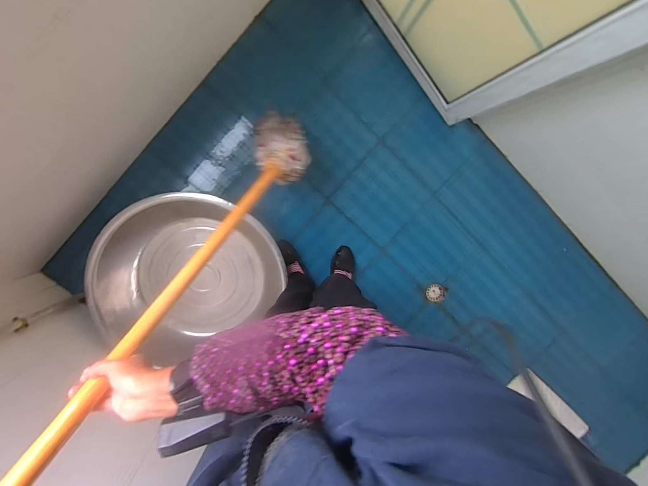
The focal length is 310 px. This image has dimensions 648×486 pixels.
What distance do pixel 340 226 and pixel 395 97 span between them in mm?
517

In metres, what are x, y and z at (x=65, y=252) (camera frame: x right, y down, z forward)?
(-0.870, 0.031, 1.053)

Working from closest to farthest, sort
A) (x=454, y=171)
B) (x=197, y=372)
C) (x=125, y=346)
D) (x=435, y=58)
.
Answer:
(x=197, y=372), (x=125, y=346), (x=435, y=58), (x=454, y=171)

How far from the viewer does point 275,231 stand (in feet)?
3.94

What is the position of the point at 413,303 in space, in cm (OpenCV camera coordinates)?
(37.8, 25.6, 132.4)

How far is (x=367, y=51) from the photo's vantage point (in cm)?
113.1

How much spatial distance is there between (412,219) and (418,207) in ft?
0.17

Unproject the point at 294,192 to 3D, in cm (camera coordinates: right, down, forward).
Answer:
(-11.0, -18.9, 118.3)

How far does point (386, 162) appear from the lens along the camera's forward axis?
120.4cm

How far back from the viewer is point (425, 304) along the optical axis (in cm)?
134.1

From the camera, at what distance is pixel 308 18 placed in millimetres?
1087

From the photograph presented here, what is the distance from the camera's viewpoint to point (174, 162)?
1.09 metres

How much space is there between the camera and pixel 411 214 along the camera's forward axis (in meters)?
1.25

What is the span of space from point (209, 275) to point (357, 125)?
2.615 ft

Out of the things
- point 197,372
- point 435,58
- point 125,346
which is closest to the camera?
point 197,372

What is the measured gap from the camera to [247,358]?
32.9cm

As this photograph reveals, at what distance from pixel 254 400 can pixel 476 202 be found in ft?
4.05

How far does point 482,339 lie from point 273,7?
1.57m

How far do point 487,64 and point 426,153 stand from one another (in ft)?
1.18

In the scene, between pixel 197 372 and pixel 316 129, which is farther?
pixel 316 129

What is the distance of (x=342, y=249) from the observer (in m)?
1.22

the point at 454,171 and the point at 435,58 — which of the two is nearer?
the point at 435,58

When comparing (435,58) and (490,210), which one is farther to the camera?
(490,210)
